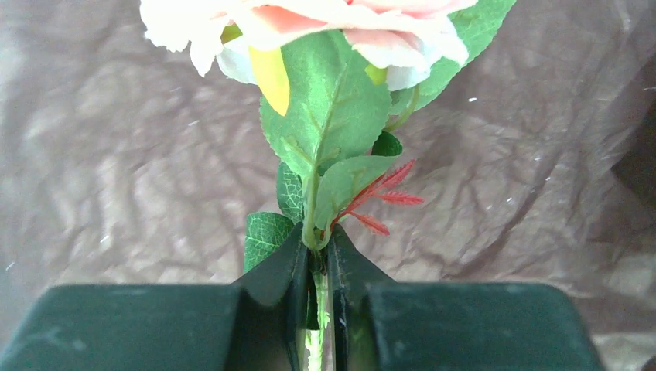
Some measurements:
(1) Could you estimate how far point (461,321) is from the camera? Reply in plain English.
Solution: I'd say 3.1 cm.
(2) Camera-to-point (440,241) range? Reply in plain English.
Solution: About 18.4 cm.
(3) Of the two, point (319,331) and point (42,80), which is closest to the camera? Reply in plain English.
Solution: Point (319,331), by the look of it.
